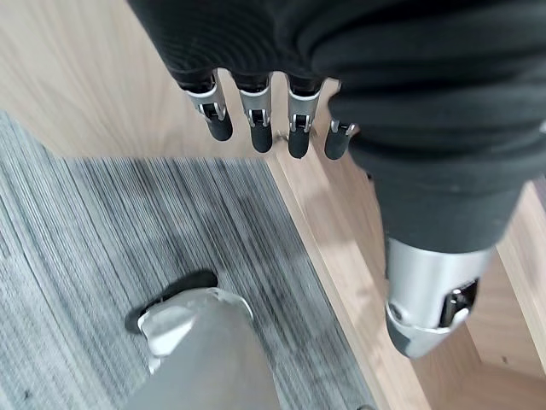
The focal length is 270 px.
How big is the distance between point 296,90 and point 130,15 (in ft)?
0.71

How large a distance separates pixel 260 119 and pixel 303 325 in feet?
1.99

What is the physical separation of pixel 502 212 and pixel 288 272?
0.63 metres

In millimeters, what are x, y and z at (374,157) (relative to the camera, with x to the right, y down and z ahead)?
(23, -15, 65)

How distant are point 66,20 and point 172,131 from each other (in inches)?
9.11

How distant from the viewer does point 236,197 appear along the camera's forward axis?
650mm

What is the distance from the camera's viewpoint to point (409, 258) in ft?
0.25

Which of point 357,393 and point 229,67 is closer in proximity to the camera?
point 229,67

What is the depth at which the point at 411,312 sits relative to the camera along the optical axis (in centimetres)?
8.2

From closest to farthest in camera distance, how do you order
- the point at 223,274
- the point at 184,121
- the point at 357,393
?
the point at 184,121
the point at 223,274
the point at 357,393

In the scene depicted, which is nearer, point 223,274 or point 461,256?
point 461,256

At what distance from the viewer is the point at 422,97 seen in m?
0.05

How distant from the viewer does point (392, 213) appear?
0.07 meters

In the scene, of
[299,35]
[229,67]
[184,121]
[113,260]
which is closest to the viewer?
[299,35]

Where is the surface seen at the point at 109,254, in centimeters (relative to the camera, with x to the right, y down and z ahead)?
(-33.8, 6.9, 53.6)

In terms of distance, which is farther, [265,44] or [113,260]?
[113,260]

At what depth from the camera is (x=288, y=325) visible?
65.0 centimetres

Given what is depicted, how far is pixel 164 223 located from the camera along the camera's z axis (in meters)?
0.58

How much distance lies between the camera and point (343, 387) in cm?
68.1

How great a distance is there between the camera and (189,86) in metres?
0.12

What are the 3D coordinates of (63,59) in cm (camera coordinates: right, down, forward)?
(-21.7, -16.2, 26.9)

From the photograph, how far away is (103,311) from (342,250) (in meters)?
0.53

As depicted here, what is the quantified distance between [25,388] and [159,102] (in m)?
0.54
